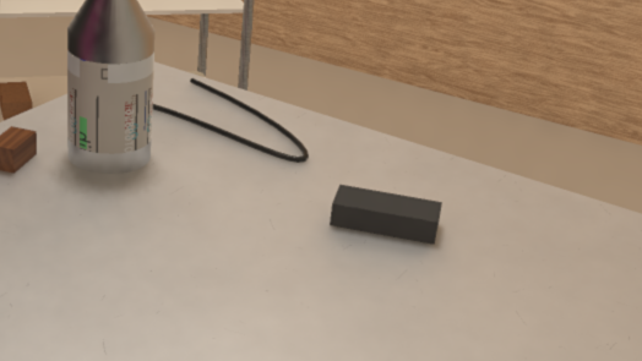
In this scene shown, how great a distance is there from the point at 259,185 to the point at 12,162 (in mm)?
164

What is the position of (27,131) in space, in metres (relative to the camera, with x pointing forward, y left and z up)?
(0.735, 0.200, 0.033)

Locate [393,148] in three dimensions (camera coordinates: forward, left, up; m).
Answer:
(0.810, -0.053, 0.023)

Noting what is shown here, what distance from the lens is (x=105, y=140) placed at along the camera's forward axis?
0.717 m

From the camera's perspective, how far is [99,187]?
71.0 centimetres

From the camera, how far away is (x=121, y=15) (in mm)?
691

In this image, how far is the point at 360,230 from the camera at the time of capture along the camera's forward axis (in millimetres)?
694

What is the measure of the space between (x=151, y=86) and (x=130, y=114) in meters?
0.025

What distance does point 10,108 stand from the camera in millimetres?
1808

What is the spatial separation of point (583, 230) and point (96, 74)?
33.2 centimetres

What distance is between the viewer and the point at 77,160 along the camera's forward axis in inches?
28.78

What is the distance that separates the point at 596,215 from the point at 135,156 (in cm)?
31.2

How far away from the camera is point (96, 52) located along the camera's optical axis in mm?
690

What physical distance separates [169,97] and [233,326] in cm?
31.3

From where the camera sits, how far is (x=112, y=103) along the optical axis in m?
0.706

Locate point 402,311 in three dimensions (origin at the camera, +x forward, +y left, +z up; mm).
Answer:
(617, -45, -73)

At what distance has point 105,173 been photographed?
728 mm
